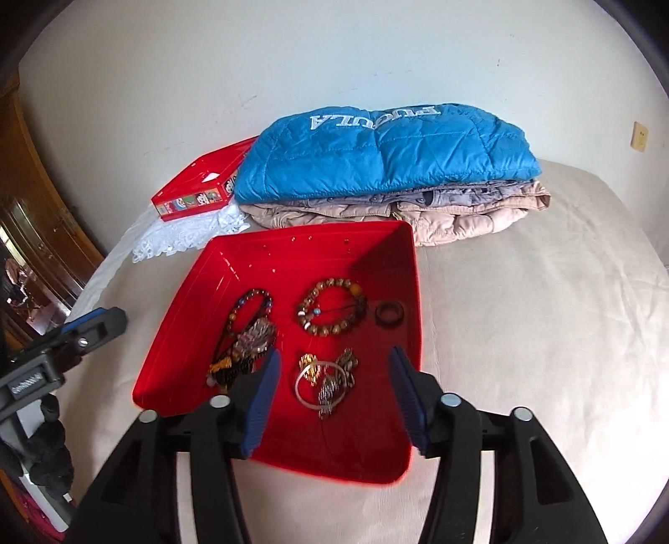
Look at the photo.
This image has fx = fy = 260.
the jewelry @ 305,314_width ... 7 cm
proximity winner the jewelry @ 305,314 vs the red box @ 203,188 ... the jewelry
